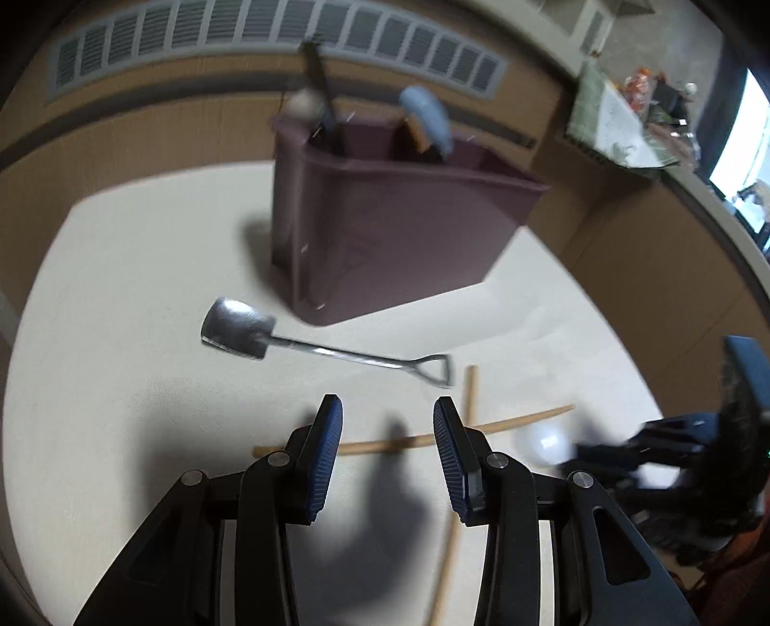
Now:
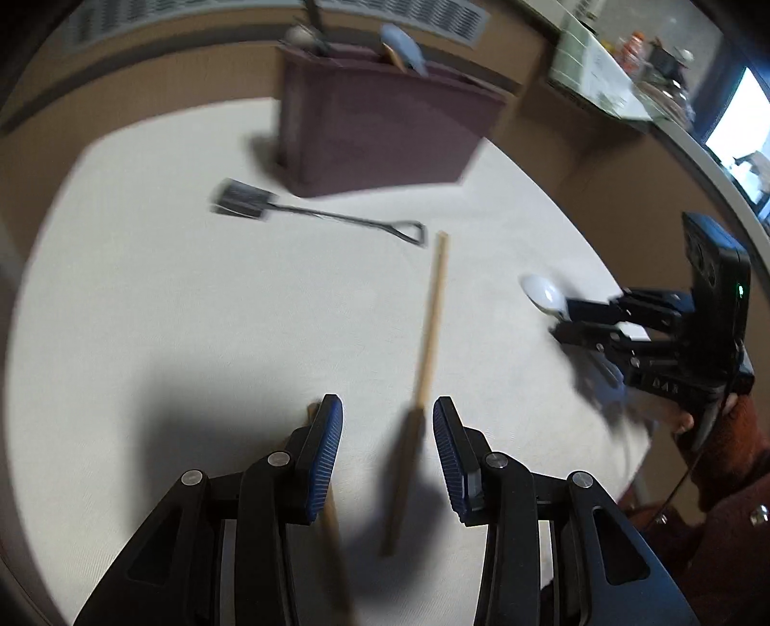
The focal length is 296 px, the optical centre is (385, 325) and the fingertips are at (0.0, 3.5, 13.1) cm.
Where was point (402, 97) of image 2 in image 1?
[428, 200]
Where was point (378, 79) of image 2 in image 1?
[401, 180]
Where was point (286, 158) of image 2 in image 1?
[287, 268]
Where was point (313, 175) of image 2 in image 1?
[321, 297]
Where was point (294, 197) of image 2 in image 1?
[298, 324]
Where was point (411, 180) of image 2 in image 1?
[435, 292]
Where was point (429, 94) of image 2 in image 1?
[464, 194]
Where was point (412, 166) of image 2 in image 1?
[436, 277]
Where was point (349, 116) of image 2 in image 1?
[364, 231]
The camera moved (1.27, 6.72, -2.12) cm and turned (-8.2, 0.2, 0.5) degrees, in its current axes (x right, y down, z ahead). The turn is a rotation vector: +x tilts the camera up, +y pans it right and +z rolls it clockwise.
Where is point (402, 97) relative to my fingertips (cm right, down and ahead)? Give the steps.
Match in image 1: (428, 200)
Lens distortion: too large to triangulate
Estimated depth: about 15.0 cm
Right of the camera: about 1.1 cm
Down from the camera: about -14.9 cm
Offset = (right, down, depth) - fingertips = (1.1, -14.9, 15.0) - (0.0, 3.5, 13.1) = (1.1, -18.4, 1.9) cm
Is that point where the fingertips would close? no
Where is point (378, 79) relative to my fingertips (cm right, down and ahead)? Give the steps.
Match in image 1: (401, 180)
Lens distortion: too large to triangulate
Estimated depth: about 13.1 cm
Right of the camera: about -0.4 cm
Down from the camera: about -14.7 cm
Offset = (right, down, depth) - fingertips = (-0.4, -14.7, 13.1) - (0.0, 3.5, 13.1) = (-0.4, -18.2, 0.0) cm
Is that point where the fingertips would close? no
